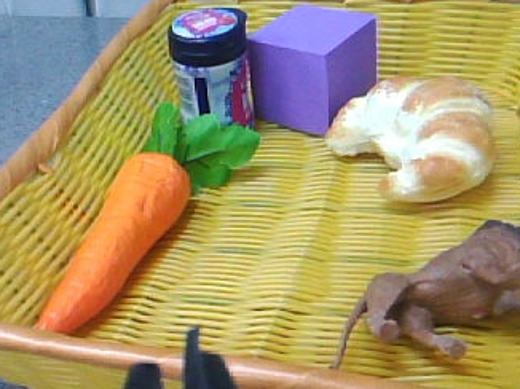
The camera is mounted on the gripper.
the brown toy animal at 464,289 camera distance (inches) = 13.3
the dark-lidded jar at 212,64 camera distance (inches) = 18.4
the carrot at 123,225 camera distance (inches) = 15.3
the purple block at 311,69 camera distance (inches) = 19.1
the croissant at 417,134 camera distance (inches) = 17.3
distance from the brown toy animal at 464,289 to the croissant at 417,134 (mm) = 127
